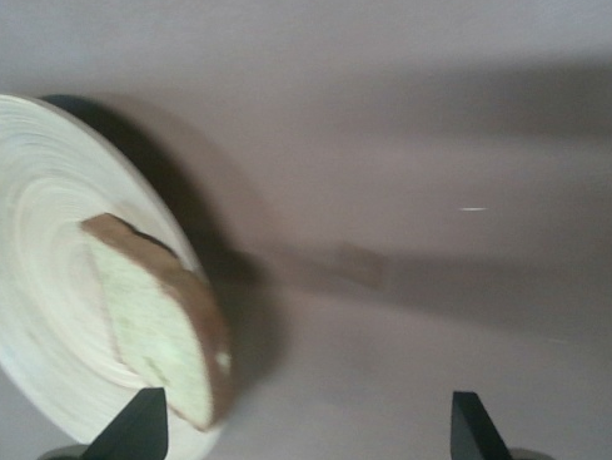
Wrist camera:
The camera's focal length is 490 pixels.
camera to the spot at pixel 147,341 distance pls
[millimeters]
From the lens, the spot at pixel 147,341 is about 308 mm away.

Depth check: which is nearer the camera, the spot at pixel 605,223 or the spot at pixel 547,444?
Looking at the spot at pixel 605,223 and the spot at pixel 547,444, the camera sits closer to the spot at pixel 605,223.

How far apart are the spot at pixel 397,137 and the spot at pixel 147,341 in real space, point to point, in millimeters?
The real-world distance between the spot at pixel 397,137 and the spot at pixel 147,341 is approximately 197 mm.

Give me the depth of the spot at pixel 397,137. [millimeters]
The camera is separated from the spot at pixel 397,137 by 232 mm.

